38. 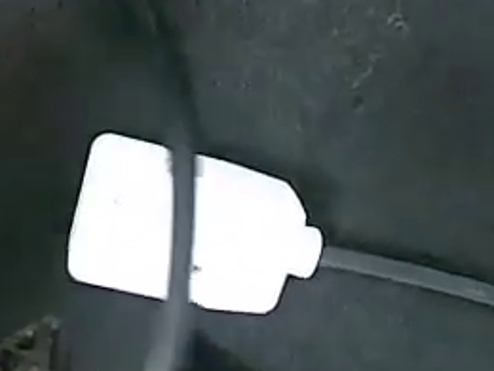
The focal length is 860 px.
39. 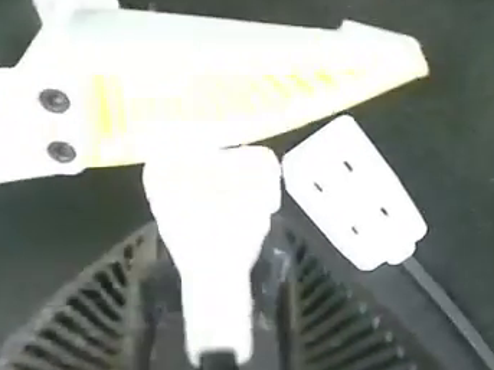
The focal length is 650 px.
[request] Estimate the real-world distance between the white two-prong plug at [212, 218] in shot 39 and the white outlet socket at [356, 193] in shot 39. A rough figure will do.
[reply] 0.11 m.
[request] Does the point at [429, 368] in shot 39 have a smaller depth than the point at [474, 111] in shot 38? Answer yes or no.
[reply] Yes.
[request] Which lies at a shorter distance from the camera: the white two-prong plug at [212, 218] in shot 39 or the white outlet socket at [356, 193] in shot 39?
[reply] The white two-prong plug.
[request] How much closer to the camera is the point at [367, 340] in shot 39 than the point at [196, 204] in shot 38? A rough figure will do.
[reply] 0.08 m.
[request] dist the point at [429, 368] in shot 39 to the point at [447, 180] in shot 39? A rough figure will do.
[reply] 0.14 m.
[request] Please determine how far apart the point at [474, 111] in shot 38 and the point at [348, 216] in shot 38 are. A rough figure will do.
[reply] 0.04 m.
